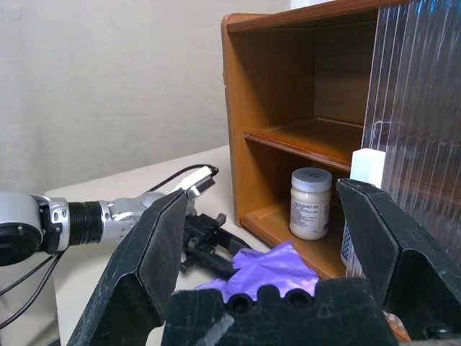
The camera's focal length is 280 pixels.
Query: in camera coordinates (x right, y down, z forward), what is the position of the white bottle? use millimeters.
Result: (119, 14, 394)
